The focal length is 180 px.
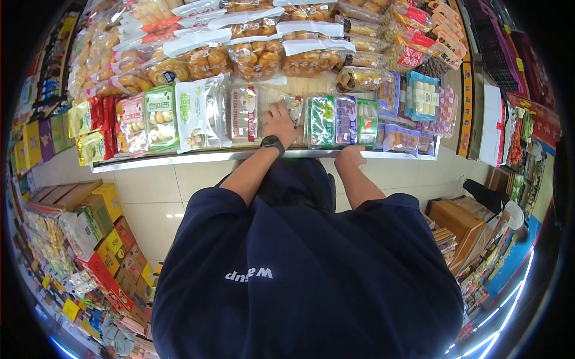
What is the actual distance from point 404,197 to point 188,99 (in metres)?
0.546

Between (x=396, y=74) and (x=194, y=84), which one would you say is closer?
(x=194, y=84)

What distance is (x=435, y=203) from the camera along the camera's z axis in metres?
1.694

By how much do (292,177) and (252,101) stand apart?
25.6 centimetres

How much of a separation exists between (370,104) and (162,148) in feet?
2.167

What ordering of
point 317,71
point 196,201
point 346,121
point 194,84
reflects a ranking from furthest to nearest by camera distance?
1. point 346,121
2. point 317,71
3. point 194,84
4. point 196,201

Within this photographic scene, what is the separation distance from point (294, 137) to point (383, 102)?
352 mm

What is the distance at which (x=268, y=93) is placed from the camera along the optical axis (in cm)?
53.5

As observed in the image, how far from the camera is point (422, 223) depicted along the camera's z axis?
0.837ft

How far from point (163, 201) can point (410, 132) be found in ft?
5.932

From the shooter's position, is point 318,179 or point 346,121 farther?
point 346,121

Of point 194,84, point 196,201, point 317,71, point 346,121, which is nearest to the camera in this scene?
point 196,201

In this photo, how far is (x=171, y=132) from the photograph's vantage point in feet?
1.329

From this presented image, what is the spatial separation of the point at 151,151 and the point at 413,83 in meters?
0.873

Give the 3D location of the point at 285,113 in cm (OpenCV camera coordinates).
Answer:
(-0.1, -20.9, 51.5)

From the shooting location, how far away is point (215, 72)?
0.433 m

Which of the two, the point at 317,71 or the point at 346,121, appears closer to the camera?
the point at 317,71

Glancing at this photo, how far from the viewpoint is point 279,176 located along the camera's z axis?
0.441 m

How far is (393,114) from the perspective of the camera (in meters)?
0.554

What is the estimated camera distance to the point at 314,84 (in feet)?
1.765

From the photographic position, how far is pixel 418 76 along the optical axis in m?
0.433

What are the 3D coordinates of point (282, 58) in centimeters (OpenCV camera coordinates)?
(-0.7, -35.6, 43.0)

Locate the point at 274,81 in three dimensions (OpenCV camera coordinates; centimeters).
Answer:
(-3.3, -32.6, 52.0)
